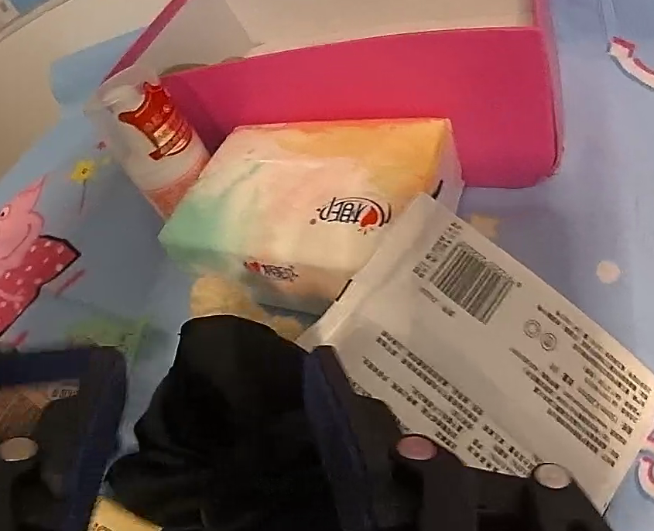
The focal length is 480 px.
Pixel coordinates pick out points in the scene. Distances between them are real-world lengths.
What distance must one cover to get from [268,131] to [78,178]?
274 mm

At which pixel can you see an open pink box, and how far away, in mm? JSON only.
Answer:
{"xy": [375, 64], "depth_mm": 197}

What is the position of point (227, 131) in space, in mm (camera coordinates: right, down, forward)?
(-58, -80, 270)

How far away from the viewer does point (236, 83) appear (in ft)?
0.770

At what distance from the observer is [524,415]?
137 millimetres

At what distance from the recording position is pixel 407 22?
1.142ft

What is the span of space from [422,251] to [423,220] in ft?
0.045

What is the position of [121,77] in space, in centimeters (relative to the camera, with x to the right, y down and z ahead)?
(-10.5, -10.0, 22.0)

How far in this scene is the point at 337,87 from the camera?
215mm

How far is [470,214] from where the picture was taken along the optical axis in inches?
9.25

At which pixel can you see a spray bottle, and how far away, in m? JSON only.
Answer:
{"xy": [155, 142], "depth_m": 0.221}

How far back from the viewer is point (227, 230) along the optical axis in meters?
0.207

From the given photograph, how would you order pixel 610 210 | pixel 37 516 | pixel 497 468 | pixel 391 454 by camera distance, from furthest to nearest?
pixel 610 210 > pixel 497 468 > pixel 391 454 > pixel 37 516

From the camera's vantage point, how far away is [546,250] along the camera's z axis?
20.6 centimetres

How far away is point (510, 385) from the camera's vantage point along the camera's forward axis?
0.141 m

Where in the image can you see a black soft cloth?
(254, 472)

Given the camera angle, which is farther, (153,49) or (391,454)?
(153,49)

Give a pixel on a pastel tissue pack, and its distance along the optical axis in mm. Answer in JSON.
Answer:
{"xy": [314, 209], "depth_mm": 193}

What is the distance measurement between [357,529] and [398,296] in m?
0.093

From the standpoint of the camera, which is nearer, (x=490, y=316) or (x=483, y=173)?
(x=490, y=316)

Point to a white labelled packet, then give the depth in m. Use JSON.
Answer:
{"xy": [493, 347], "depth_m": 0.147}

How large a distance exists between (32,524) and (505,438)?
128 mm
